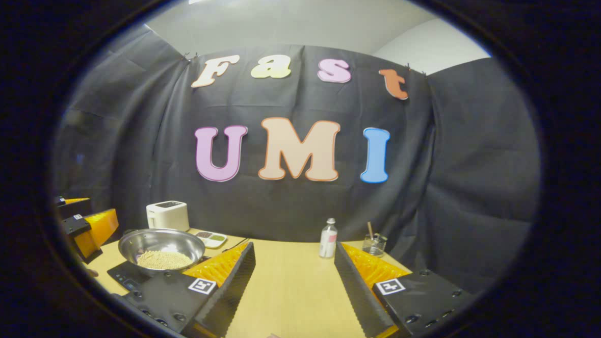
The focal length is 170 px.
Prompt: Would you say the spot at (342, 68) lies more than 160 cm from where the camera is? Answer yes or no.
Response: No

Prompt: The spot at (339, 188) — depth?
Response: Roughly 75.4 cm

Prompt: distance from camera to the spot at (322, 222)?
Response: Roughly 75.2 cm

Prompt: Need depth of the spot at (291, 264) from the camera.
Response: Roughly 53.1 cm

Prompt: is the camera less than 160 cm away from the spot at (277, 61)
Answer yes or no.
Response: Yes

